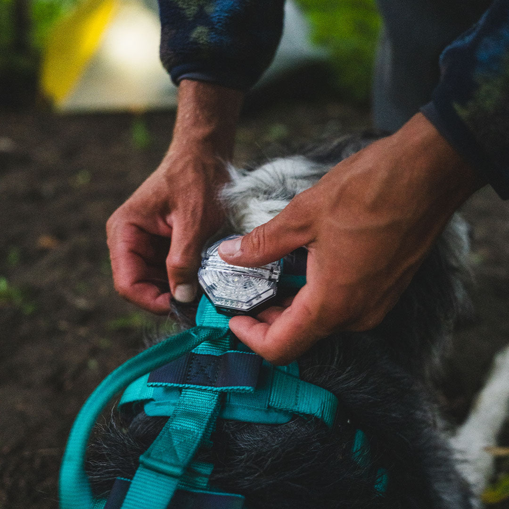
Input: What width must the gripper clear to close on the clear plastic light housing @ 236,282?
1: 6.1 cm 2: 3.0 cm 3: 1.5 cm
Output: 1
Input: What width must the gripper clear to close on the harness webbing strap @ 210,372?
1: 2.5 cm 2: 4.1 cm
Output: 1
Input: Give me the depth of the harness webbing strap @ 210,372.
1: 50.8 cm 2: 97.3 cm 3: 186.5 cm 4: 26.5 cm
Output: 1
Input: Give the depth of the clear plastic light housing @ 236,282 relative to the camera.
1: 83.7 cm 2: 35.9 cm 3: 54.8 cm
Output: 3
Input: What's the distance between the harness webbing strap @ 210,372 and the clear plastic light housing @ 236,282?
1: 16.2 cm 2: 7.7 cm
Output: 2
Input: what length is the harness webbing strap @ 210,372
1: 5.3 cm 2: 8.0 cm 3: 12.0 cm
Output: 2
